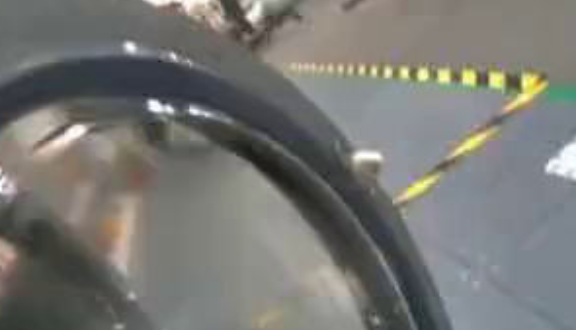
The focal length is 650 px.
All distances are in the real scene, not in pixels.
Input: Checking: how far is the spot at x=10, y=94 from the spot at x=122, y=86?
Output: About 75 millimeters.
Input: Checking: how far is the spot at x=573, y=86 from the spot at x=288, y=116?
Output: About 1405 millimeters.
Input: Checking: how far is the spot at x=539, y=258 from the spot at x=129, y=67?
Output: About 1028 millimeters.
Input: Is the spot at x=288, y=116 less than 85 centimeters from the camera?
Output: Yes.
